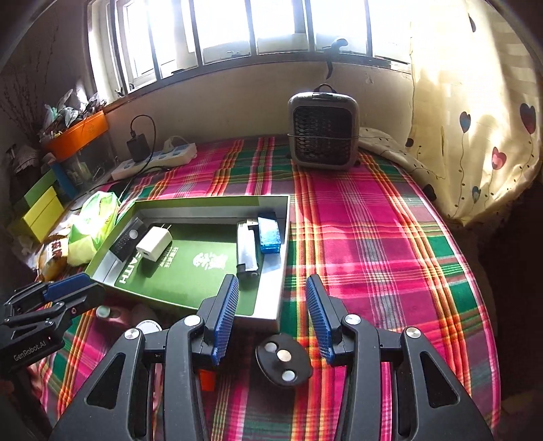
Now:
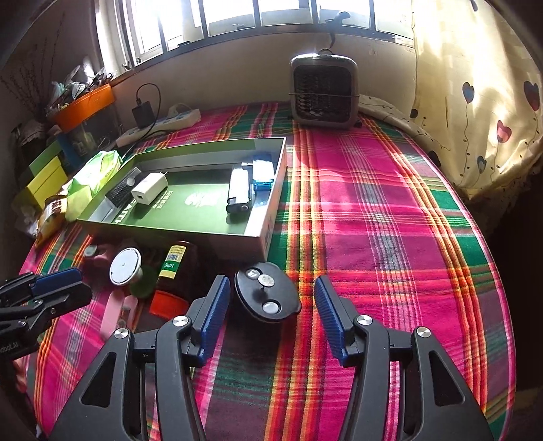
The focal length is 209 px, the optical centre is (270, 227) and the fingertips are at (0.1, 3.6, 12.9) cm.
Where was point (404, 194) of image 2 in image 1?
[403, 247]
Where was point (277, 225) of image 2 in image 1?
[286, 291]
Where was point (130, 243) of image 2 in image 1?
[145, 310]
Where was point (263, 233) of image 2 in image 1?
[278, 312]
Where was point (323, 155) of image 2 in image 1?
[325, 207]
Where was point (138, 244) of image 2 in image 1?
[154, 311]
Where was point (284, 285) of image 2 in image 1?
[298, 356]
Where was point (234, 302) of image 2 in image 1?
[256, 371]
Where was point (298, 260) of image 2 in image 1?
[307, 326]
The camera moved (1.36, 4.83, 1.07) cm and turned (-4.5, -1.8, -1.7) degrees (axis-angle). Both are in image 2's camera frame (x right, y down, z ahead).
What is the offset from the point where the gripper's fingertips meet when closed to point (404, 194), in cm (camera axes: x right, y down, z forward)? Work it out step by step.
Match in image 1: (403, 247)
Lens distortion: too large to triangulate
Depth by eye ≈ 19.6 cm
Right of the camera ≈ 14.9 cm
Down from the camera ≈ -3.7 cm
Offset = (right, down, depth) − fingertips = (14.9, -3.7, 19.6) − (0.1, 3.6, 12.9) = (14.8, -7.3, 6.7) cm
If I closed now, would that point be between the fingertips? no
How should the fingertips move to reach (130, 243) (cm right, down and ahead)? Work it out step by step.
Match in image 1: (145, 310)
Lens distortion: too large to triangulate
Depth by eye ≈ 16.6 cm
Right of the camera ≈ -13.3 cm
Down from the camera ≈ 1.5 cm
Offset = (right, down, depth) − fingertips = (-13.3, 1.5, 16.6) − (0.1, 3.6, 12.9) = (-13.4, -2.1, 3.7) cm
If I closed now, would that point be between the fingertips? no
